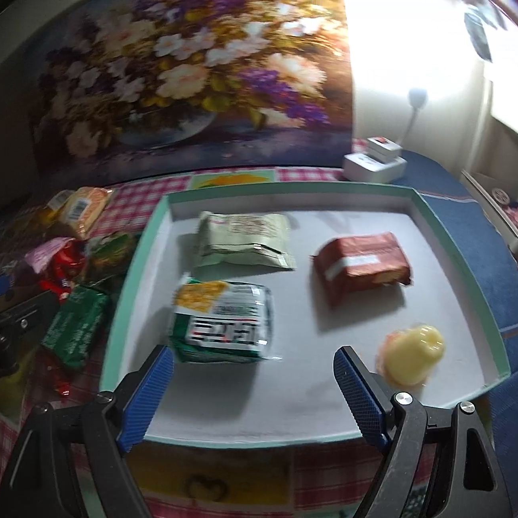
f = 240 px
### Viewed from the camera, which direction does the flower painting move if it trades places with the pale green packet at column 228, row 238: right or left?
right

### Which way would a fan aimed from the flower painting at the pale green packet at column 228, row 238 push the air, left or right as seen by the camera?
right

